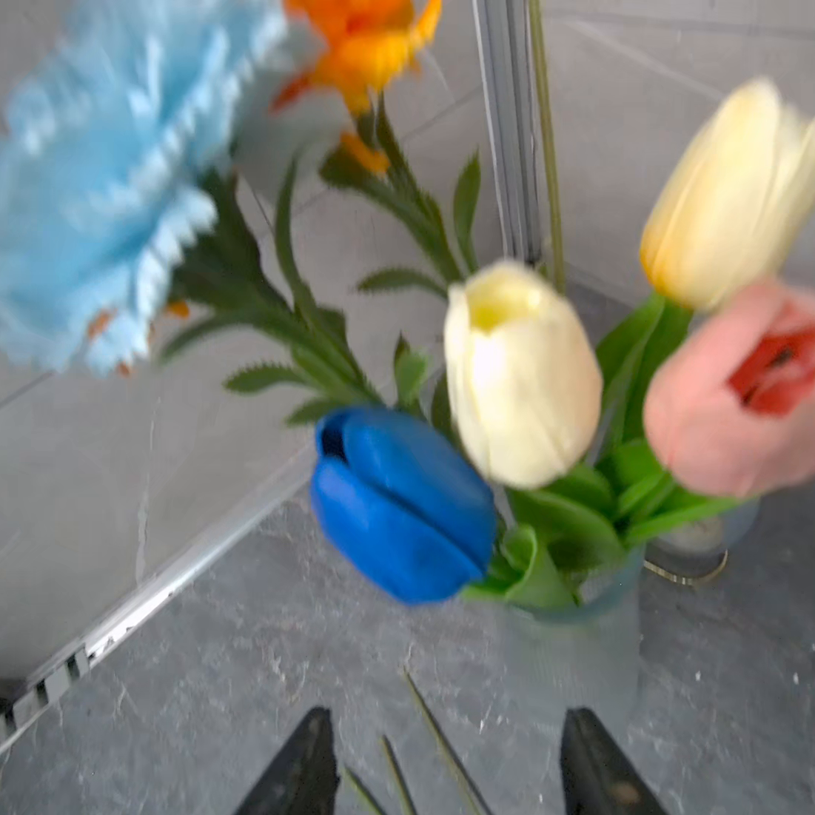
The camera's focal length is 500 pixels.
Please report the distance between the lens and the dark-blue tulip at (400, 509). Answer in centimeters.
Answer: around 8.8 centimeters
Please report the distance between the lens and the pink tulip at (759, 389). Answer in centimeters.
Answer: around 8.0 centimeters
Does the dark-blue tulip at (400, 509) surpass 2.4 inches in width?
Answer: nope
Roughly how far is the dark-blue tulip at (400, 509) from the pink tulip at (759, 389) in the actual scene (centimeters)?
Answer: around 6.2 centimeters
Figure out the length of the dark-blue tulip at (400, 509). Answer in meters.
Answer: around 0.043 meters
